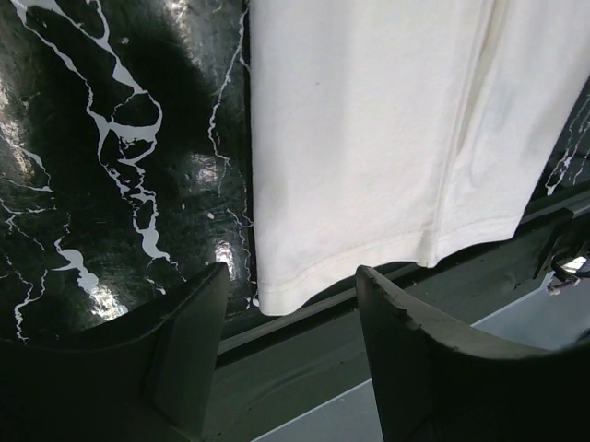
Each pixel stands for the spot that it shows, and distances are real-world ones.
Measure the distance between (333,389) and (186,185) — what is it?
26.3 centimetres

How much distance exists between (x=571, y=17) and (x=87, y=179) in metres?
0.285

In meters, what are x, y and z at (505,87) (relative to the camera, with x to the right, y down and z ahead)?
(0.133, -0.087, 0.226)

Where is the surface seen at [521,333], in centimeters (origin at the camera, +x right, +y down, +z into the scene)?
(34.2, 16.6, 54.0)

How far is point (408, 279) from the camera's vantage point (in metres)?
0.308

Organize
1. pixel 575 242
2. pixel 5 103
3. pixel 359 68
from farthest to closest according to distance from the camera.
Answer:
pixel 575 242, pixel 359 68, pixel 5 103

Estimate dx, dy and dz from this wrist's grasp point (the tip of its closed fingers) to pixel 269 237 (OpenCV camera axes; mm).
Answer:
(-12, -12, 44)

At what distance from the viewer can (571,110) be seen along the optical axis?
10.52 inches

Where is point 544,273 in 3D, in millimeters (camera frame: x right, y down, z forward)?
(300, 59, 429)

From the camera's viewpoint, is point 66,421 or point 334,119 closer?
point 66,421

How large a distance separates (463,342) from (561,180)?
1.150 feet

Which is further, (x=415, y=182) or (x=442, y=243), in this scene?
(x=442, y=243)

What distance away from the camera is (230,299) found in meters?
0.219

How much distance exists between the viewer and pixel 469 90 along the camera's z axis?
0.683 ft

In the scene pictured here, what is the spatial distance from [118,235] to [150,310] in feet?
0.287

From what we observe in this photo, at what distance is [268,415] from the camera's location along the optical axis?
0.311 m

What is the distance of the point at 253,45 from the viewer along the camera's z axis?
0.142 m

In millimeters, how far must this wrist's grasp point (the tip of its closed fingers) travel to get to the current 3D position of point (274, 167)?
53

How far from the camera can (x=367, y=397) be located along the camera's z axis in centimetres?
39.1

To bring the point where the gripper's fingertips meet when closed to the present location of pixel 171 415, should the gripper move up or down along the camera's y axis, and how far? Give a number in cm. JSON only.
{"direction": "down", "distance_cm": 2.6}

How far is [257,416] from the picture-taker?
30.3cm

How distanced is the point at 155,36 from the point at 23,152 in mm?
64

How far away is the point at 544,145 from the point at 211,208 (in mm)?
255

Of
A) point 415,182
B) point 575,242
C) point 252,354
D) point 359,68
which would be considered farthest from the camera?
point 575,242

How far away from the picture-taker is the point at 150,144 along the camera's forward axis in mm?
148

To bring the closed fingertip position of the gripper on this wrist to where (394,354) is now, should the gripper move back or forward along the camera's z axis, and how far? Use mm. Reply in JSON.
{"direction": "back", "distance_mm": 55}

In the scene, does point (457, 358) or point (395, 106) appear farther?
point (395, 106)
